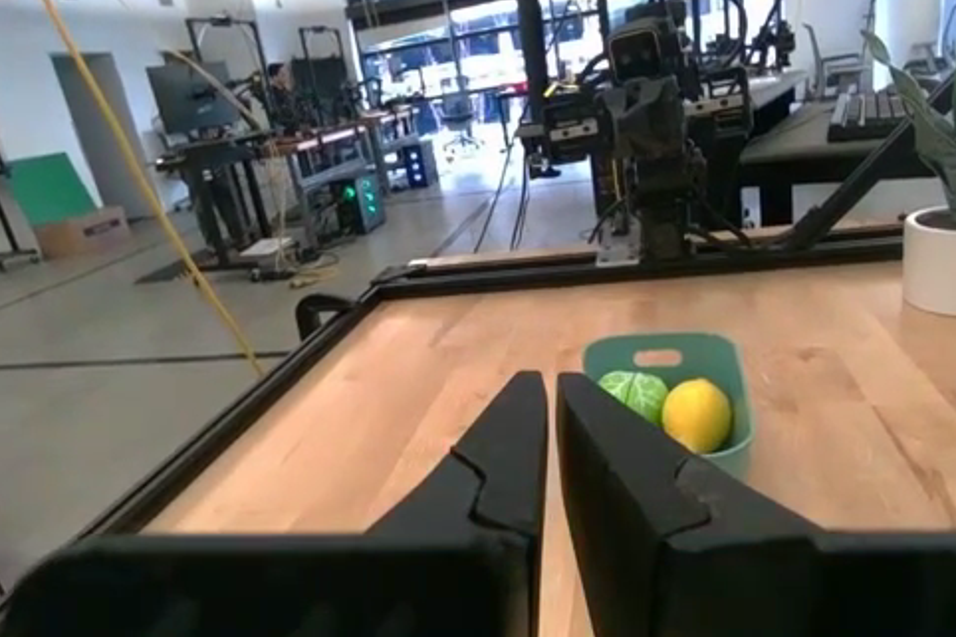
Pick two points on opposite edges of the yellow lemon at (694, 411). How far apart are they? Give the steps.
True size: about 4.4 cm
Edges: (669, 393), (727, 435)
Apparent size = sqrt((727 - 669)^2 + (435 - 393)^2) = 72 px
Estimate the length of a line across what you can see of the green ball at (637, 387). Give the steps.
True size: about 4.3 cm
Edges: (613, 371), (662, 405)
Apparent size = sqrt((662 - 613)^2 + (405 - 371)^2) = 60 px
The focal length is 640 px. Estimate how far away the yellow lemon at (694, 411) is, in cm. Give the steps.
Depth = focal length * true size / apparent size = 640 * 4.4 / 72 = 39.1 cm
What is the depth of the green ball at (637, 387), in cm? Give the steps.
Depth = focal length * true size / apparent size = 640 * 4.3 / 60 = 45.9 cm
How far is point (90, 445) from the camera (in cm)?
258.6
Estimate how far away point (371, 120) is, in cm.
511.7
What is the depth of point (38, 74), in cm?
577.7
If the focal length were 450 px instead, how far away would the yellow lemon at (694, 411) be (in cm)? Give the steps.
Depth = focal length * true size / apparent size = 450 * 4.4 / 72 = 27.5 cm
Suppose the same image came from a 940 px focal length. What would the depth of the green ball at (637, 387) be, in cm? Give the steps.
Depth = focal length * true size / apparent size = 940 * 4.3 / 60 = 67.4 cm
